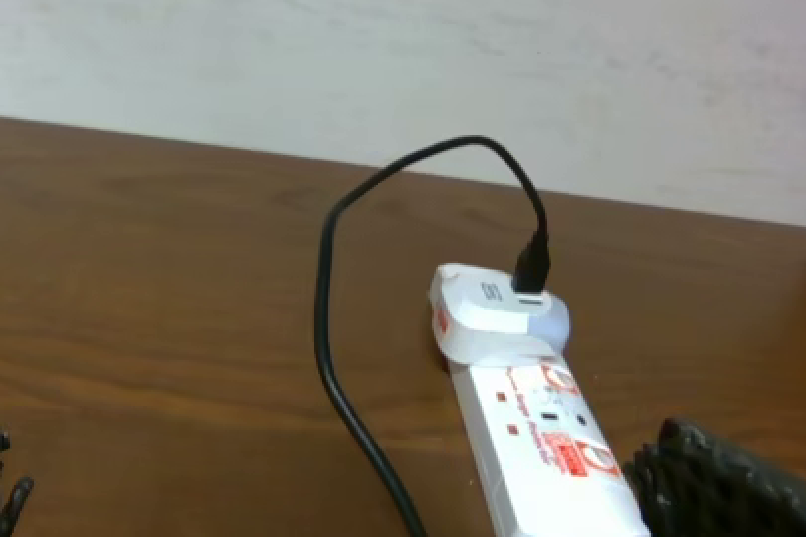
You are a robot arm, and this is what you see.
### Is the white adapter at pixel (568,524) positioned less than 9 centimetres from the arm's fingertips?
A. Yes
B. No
B

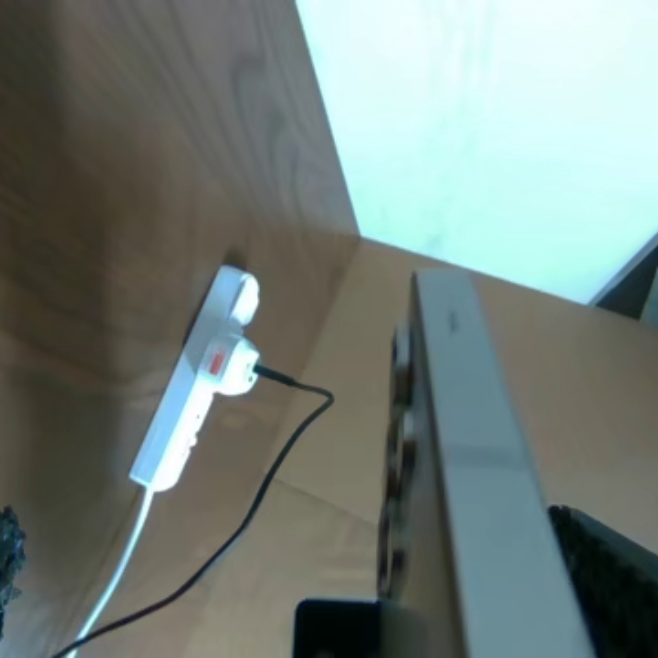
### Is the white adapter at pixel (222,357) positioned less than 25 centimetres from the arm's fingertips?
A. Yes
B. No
B

